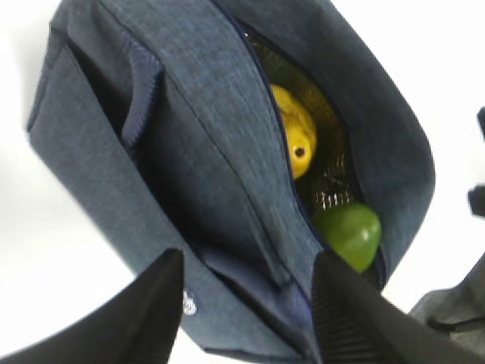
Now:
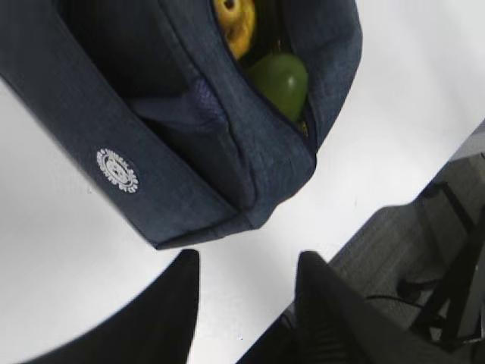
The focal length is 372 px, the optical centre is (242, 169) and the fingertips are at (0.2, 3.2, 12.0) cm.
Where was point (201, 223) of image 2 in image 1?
[258, 351]
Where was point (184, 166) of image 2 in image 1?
[249, 313]
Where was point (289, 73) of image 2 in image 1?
[363, 227]
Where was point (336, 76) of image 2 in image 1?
[409, 221]
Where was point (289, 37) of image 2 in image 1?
[357, 178]
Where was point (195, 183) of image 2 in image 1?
[259, 329]
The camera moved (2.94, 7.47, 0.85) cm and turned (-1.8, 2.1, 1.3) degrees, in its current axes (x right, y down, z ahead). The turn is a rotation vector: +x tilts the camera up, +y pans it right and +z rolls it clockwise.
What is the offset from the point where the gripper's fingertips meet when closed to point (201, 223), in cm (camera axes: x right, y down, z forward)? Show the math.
In image 1: (258, 351)
Lens distortion: small
Corrected for the turn = (258, 351) rotated by (1.8, -2.1, -1.3) degrees = (248, 336)
Disparity in y = 336 − 223 = 113 px
Pixels from centre = 336 − 169 = 167 px
Depth = (focal length × move down − pixels from centre × move ahead) ÷ disparity = (372 × 7.47 − 167 × 0.85) ÷ 113 = (2778.84 − 141.95) ÷ 113 = 2636.89 ÷ 113 = 23.3 cm
Right of the camera = (x − centre x) × depth ÷ focal length = (201 − 242) × 23.3 ÷ 372 = -2.6 cm
Down from the camera = (y − centre y) × depth ÷ focal length = (223 − 169) × 23.3 ÷ 372 = 3.4 cm
From the fingertips = (right, down, depth) − fingertips = (-2.6, 3.4, 23.3) − (0.2, 3.2, 12.0) = (-2.8, 0.2, 11.3) cm
Would closing now pinch that exact spot? no
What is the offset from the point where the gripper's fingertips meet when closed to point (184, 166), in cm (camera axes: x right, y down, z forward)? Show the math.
In image 1: (249, 313)
Lens distortion: small
Corrected for the turn = (249, 313) rotated by (1.8, -2.1, -1.3) degrees = (238, 300)
Disparity in y = 300 − 166 = 134 px
Pixels from centre = 300 − 169 = 131 px
Depth = (focal length × move down − pixels from centre × move ahead) ÷ disparity = (372 × 7.47 − 131 × 0.85) ÷ 134 = (2778.84 − 111.35) ÷ 134 = 2667.49 ÷ 134 = 19.9 cm
Right of the camera = (x − centre x) × depth ÷ focal length = (184 − 242) × 19.9 ÷ 372 = -3.1 cm
Down from the camera = (y − centre y) × depth ÷ focal length = (166 − 169) × 19.9 ÷ 372 = -0.2 cm
From the fingertips = (right, down, depth) − fingertips = (-3.1, -0.2, 19.9) − (0.2, 3.2, 12.0) = (-3.3, -3.4, 7.9) cm
Would closing now pinch that exact spot? no
